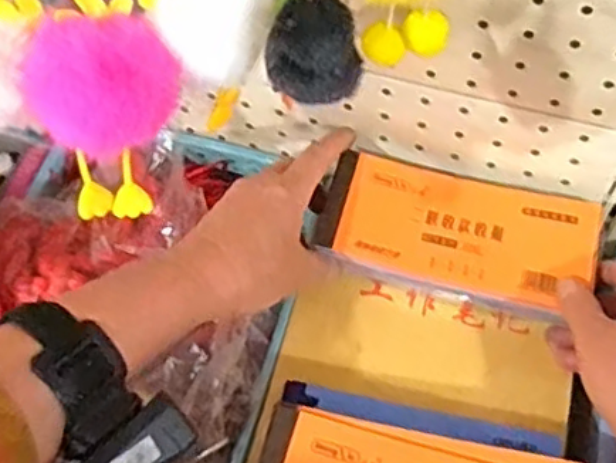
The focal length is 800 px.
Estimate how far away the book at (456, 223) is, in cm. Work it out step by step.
Edge pixels: (320, 201), (598, 263)
True span ≈ 18.4 cm
Span in the image = √((598 - 320)² + (263 - 201)²) = 285 px
Distance from the camera = focal length · true span / span in the image = 800 · 18.4 / 285 = 51.6 cm
